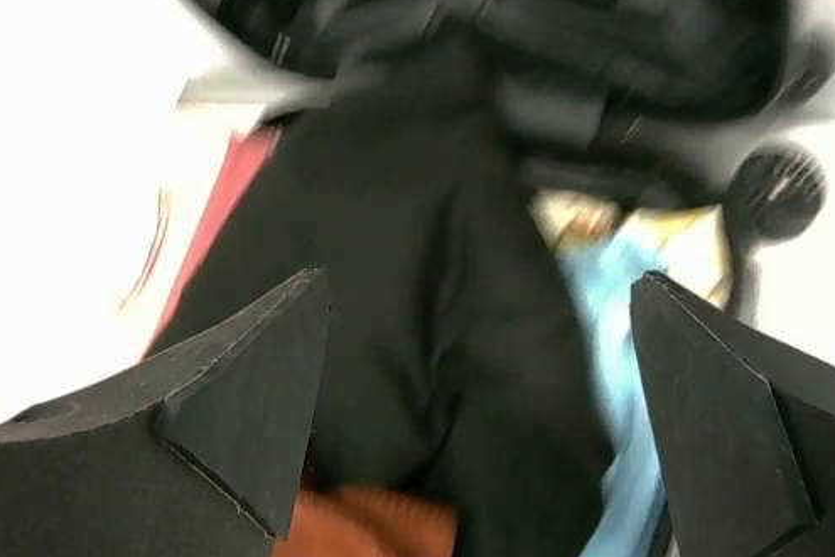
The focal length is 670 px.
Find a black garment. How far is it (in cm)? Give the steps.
Position in the image: (454, 399)
Edges: (266, 166), (604, 432)
Size in the image = sqrt((604 - 266)**2 + (432 - 166)**2) = 430 px
Real size ~ 21.5 cm
Depth = focal length * real size / size in the image = 670 * 21.5 / 430 = 33.5 cm
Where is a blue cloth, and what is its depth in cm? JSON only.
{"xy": [604, 269], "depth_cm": 33.1}
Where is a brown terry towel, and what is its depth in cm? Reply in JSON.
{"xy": [356, 535], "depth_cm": 26.8}
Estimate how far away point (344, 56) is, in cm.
51.1
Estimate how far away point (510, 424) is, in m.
0.303
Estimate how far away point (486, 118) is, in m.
0.386
